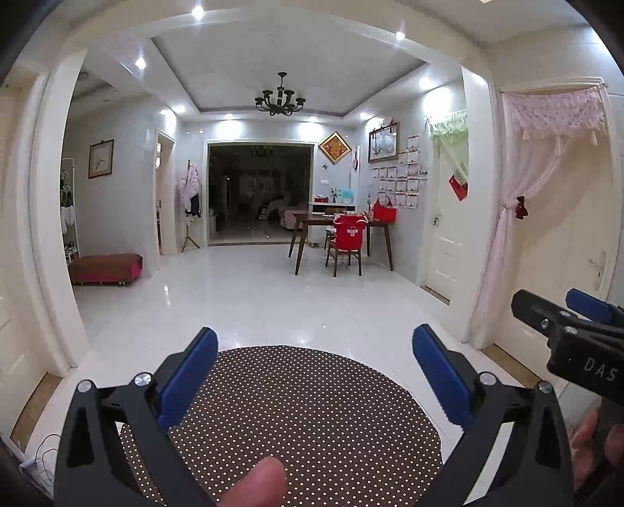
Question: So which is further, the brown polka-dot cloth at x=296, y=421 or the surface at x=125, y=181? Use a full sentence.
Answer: Of the brown polka-dot cloth at x=296, y=421 and the surface at x=125, y=181, the one with the larger depth is the surface at x=125, y=181.

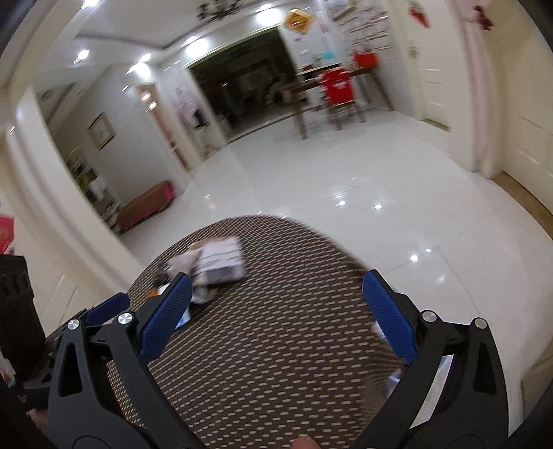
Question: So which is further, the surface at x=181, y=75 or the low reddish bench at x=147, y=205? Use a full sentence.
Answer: Of the surface at x=181, y=75 and the low reddish bench at x=147, y=205, the one with the larger depth is the surface at x=181, y=75.

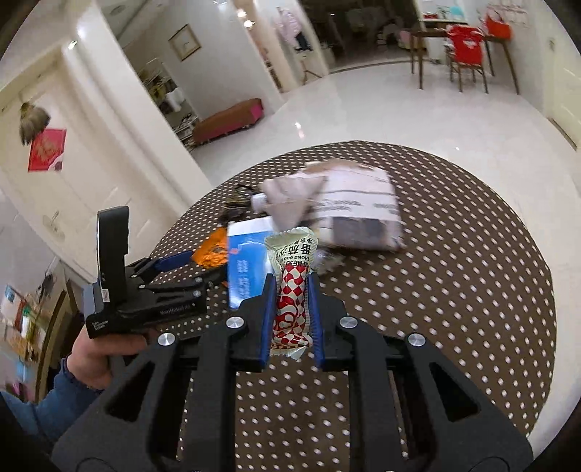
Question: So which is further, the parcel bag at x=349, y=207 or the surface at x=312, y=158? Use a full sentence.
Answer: Of the parcel bag at x=349, y=207 and the surface at x=312, y=158, the one with the larger depth is the surface at x=312, y=158.

